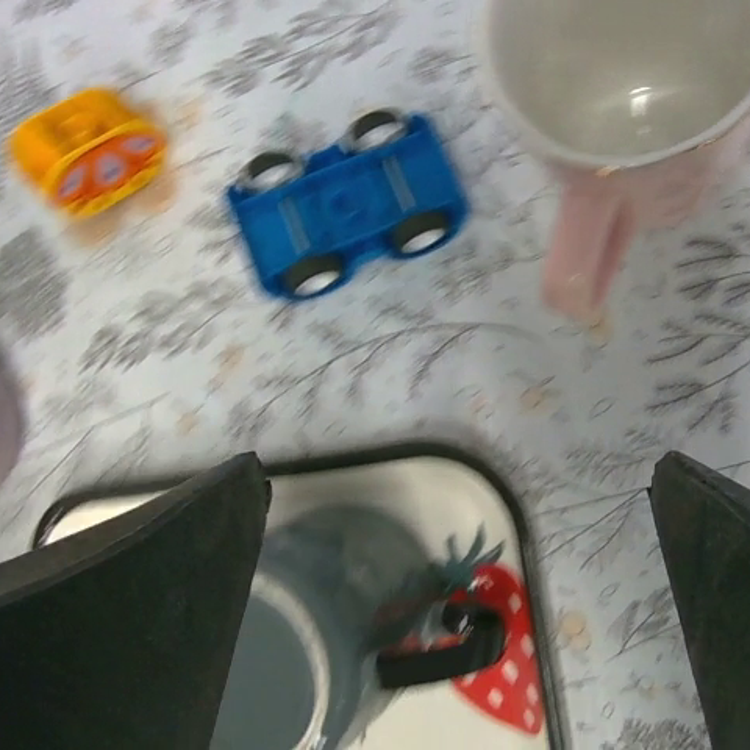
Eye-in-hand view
(1) Swiping the mug at pixel <627, 82> away from the gripper: right or left, from the camera's view?
Solution: right
(2) To set a cup down right next to the mug at pixel <627, 82>, which side of the image should it go on, right or left?
Solution: right
